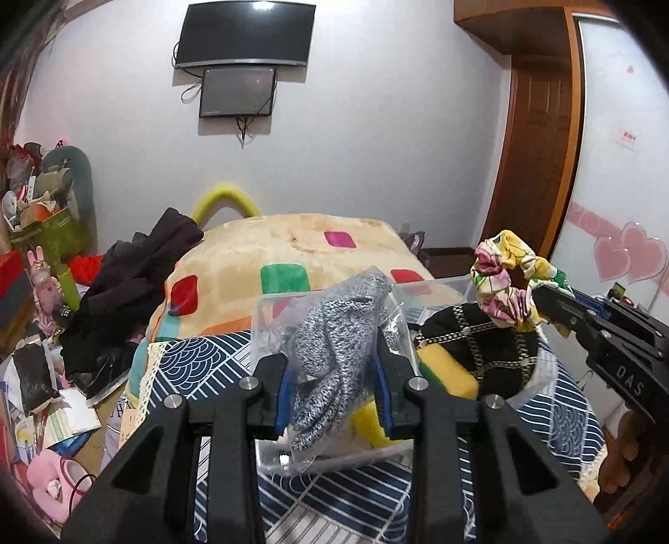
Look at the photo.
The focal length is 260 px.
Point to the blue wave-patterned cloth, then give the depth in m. <200, 360>, 0.242 metres
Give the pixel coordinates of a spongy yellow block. <447, 372>
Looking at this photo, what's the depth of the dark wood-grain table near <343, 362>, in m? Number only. no dark wood-grain table in view
